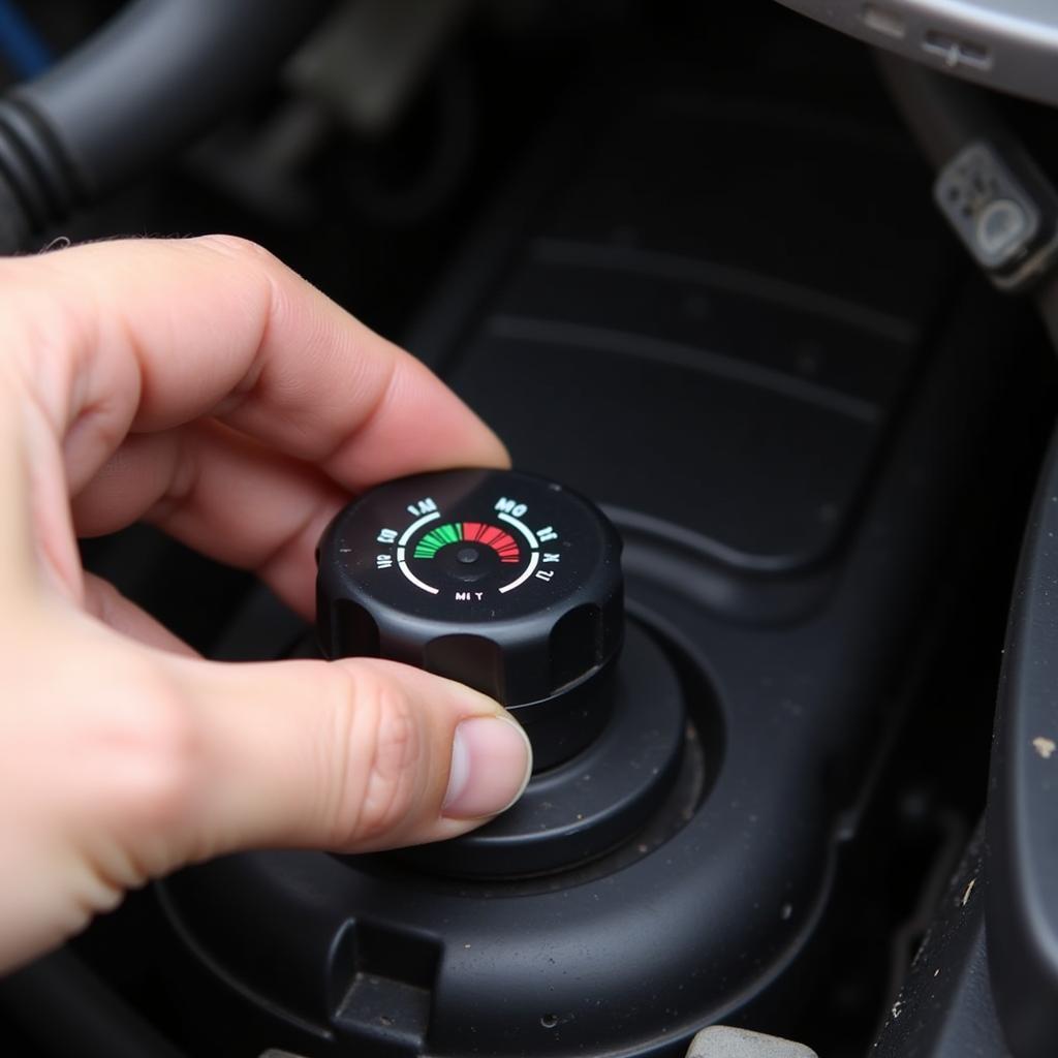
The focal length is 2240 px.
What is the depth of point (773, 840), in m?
0.309
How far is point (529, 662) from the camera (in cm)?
28.5
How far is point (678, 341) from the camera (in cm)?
38.2
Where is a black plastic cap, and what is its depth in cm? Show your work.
Pixel: (476, 582)
Edge pixels: (319, 561), (622, 601)
Size in the image = √((622 - 319)² + (601 - 561)²) = 306 px
Actual size ≈ 4.0 cm
Depth = focal length · actual size / size in the image = 2240 · 4.0 / 306 = 29.3 cm
